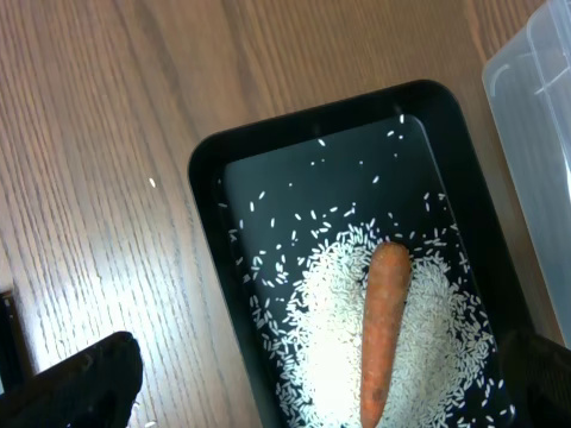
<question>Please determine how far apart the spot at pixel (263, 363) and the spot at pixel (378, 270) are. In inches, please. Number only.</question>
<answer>4.1</answer>
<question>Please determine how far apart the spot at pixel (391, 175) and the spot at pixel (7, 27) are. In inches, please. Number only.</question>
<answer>11.6</answer>
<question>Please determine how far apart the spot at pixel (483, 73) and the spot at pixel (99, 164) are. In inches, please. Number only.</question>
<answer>11.8</answer>
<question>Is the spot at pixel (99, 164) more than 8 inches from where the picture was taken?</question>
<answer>yes</answer>
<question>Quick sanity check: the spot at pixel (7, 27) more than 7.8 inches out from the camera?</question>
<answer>yes</answer>
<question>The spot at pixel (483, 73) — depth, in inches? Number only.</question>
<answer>11.7</answer>
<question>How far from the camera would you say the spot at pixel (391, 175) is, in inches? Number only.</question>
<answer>11.3</answer>
